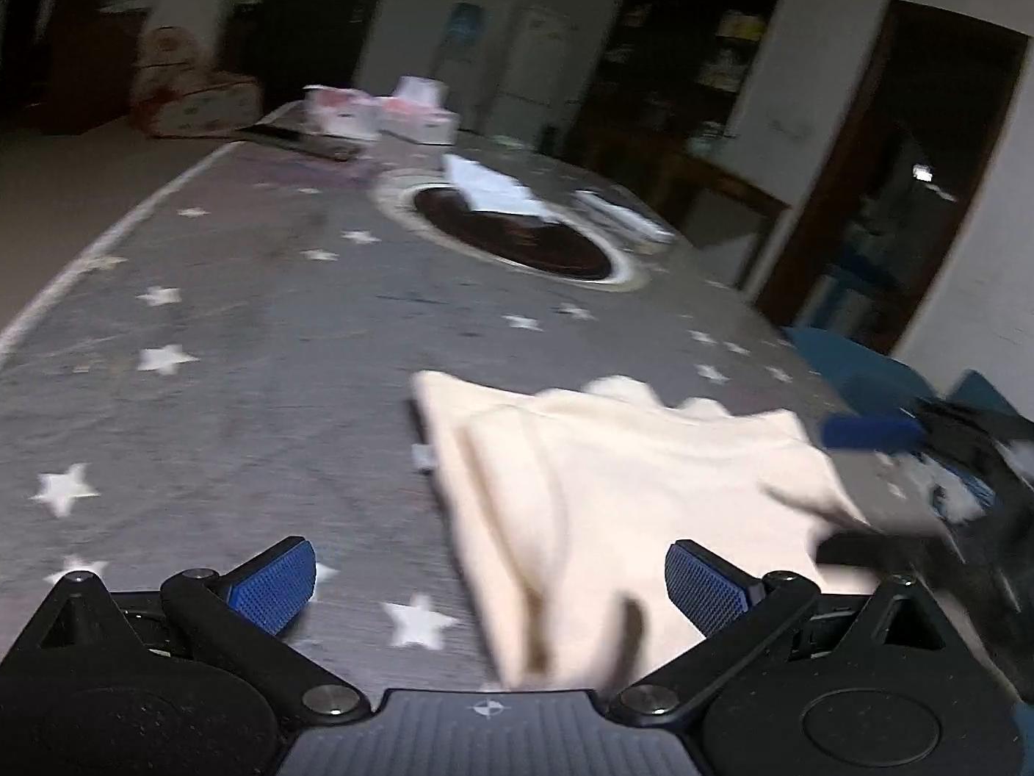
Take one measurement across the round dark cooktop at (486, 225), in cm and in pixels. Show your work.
Real size ~ 22.6 cm
Opposite edges: (413, 202), (612, 267)
Size in the image = sqrt((612 - 413)**2 + (267 - 202)**2) = 209 px
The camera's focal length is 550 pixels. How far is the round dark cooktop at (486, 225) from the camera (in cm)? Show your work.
Depth = focal length * real size / size in the image = 550 * 22.6 / 209 = 59.5 cm
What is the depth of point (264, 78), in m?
3.736
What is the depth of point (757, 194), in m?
2.219
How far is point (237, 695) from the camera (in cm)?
5.5
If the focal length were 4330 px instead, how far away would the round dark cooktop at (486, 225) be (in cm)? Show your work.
Depth = focal length * real size / size in the image = 4330 * 22.6 / 209 = 468.2 cm
